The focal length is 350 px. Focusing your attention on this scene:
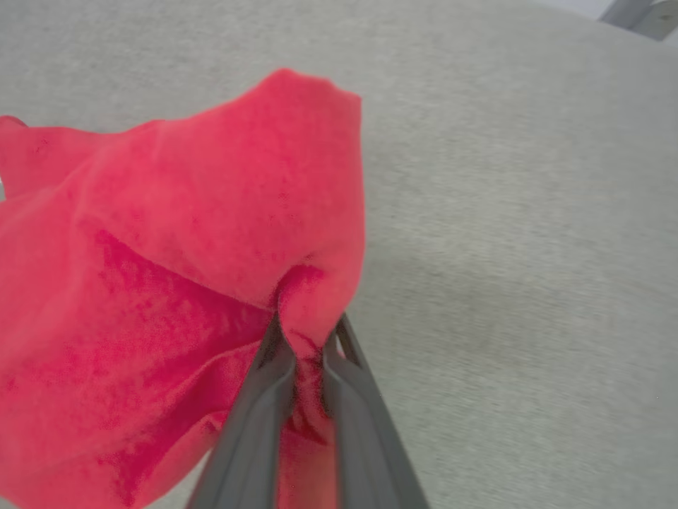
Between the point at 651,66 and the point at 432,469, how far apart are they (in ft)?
1.06

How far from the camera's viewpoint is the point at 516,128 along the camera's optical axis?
23.9cm

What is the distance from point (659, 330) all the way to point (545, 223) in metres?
0.09

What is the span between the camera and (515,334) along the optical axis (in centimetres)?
20.7

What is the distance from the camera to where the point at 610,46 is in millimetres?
273

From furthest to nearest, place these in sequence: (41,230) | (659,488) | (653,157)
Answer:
(653,157), (659,488), (41,230)

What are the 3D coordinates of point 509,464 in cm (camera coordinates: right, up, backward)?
(9.0, -11.2, -19.3)

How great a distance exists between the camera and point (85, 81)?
0.21 meters

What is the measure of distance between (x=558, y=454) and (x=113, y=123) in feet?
1.06

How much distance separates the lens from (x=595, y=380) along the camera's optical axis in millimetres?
208

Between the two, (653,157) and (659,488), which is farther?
(653,157)

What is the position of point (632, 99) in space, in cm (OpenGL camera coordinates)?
(20.6, 10.9, -26.1)

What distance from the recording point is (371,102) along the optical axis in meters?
0.23

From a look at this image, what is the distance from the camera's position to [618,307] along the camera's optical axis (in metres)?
0.22

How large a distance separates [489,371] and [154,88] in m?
0.27

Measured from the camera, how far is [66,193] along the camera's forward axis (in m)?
0.12

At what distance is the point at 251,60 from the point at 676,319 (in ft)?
1.02

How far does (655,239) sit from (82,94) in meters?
0.38

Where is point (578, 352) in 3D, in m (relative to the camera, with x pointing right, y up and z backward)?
(0.135, -0.055, -0.210)

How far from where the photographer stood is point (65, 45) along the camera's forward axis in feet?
0.71

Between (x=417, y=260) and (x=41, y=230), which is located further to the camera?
(x=417, y=260)

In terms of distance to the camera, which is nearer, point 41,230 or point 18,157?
point 41,230

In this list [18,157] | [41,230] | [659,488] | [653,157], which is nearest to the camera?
[41,230]
